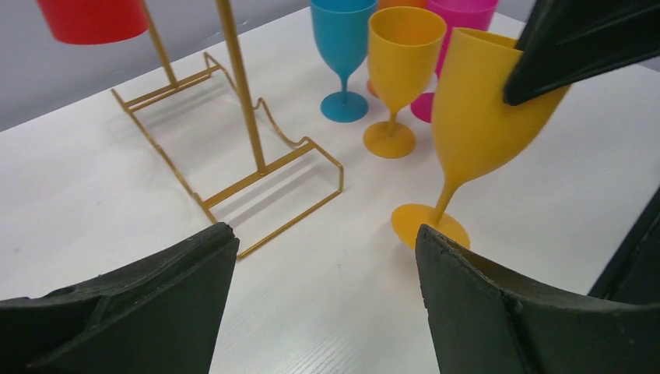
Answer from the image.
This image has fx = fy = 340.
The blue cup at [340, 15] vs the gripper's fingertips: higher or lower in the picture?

higher

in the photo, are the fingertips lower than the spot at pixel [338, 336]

no

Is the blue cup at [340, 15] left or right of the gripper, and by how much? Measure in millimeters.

8 right

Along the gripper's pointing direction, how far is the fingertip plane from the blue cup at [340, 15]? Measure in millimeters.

309

